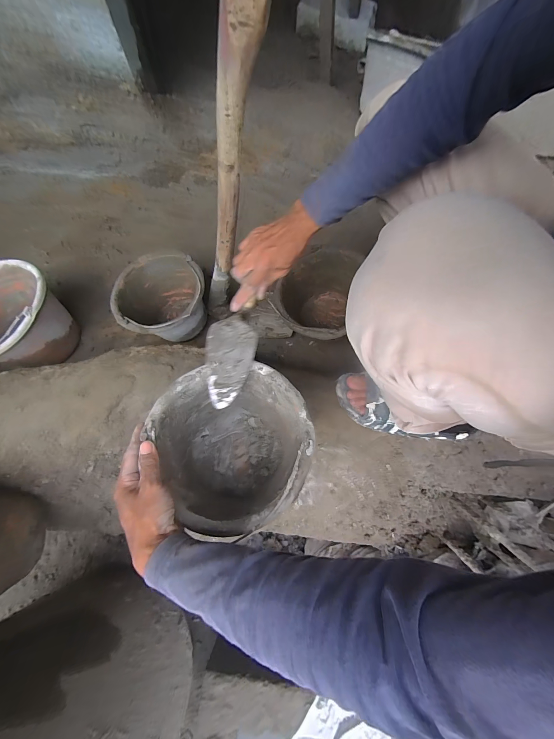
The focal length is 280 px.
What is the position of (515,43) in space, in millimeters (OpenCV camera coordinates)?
(209, -285, 246)

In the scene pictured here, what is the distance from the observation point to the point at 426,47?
2.241 ft

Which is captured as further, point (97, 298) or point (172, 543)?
point (97, 298)

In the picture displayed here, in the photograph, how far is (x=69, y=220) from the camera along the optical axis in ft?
3.42

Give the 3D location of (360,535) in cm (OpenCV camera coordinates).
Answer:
(22.1, 44.0, 74.5)

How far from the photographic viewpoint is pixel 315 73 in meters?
1.25

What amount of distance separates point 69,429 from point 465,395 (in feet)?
2.23

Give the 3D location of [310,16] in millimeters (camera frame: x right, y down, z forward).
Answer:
(160, -1667, 1332)

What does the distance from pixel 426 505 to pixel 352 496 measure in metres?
0.19

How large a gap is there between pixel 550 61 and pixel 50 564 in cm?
138.4

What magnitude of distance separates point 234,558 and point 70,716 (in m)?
0.37

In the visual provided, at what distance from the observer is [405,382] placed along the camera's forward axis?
0.730 feet

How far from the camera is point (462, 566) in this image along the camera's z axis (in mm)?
650

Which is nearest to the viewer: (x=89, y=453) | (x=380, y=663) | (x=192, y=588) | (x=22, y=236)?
(x=380, y=663)

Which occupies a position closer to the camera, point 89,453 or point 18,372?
point 89,453

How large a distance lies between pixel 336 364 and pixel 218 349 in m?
0.35

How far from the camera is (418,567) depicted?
25.2 cm

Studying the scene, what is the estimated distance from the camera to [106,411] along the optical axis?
581mm

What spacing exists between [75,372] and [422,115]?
2.441ft

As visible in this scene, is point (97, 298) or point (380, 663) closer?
point (380, 663)

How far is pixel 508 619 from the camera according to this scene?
0.576 feet

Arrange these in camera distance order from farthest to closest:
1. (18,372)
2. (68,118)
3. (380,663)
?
(68,118) > (18,372) > (380,663)

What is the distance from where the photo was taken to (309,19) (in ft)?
4.39
